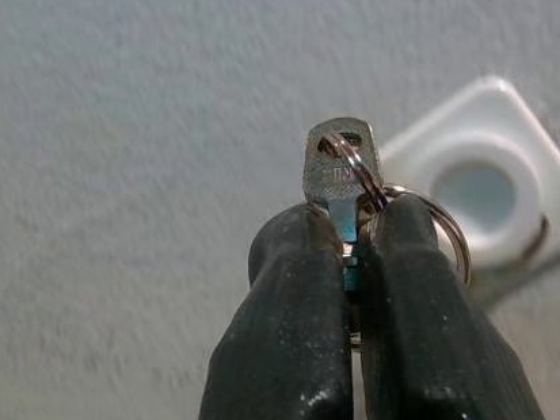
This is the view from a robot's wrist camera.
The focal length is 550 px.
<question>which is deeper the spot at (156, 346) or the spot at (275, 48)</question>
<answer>The spot at (156, 346).</answer>
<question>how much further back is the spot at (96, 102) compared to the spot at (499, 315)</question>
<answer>Roughly 30 millimetres.</answer>
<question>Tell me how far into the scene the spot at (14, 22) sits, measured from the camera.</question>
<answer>Roughly 160 millimetres.</answer>
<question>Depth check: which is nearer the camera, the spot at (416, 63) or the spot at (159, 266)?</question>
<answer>The spot at (416, 63).</answer>
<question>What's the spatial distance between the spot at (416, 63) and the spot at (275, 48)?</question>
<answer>Roughly 34 millimetres.</answer>
